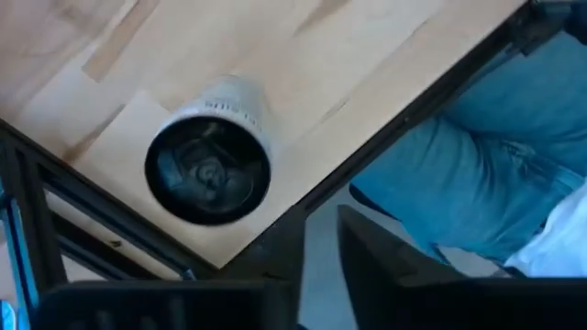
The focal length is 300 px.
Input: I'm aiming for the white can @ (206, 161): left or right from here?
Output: left
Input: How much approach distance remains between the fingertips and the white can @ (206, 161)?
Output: 2.7 cm
